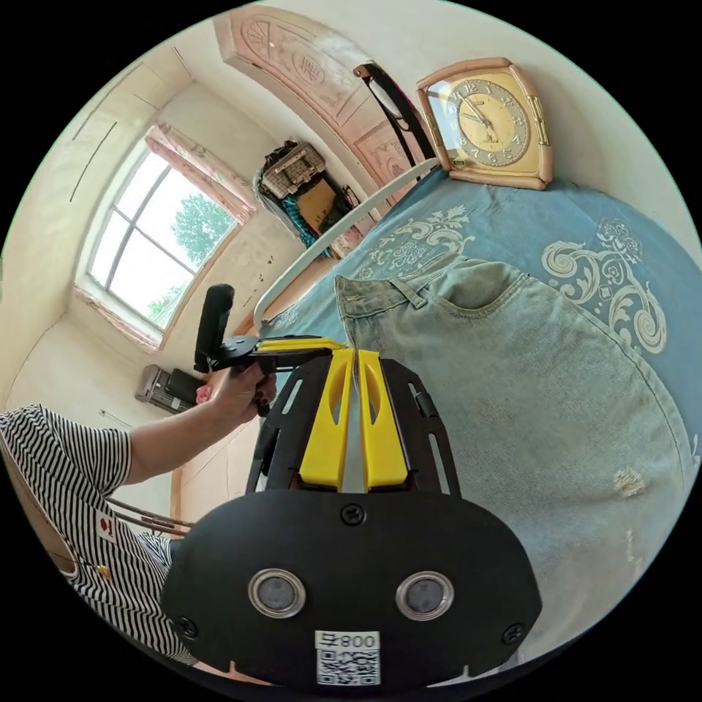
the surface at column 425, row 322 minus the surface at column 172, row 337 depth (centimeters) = -202
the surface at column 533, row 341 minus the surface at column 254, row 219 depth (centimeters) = -167
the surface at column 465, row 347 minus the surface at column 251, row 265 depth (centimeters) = -195
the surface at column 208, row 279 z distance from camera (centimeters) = 206
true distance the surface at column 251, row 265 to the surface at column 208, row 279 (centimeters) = 58
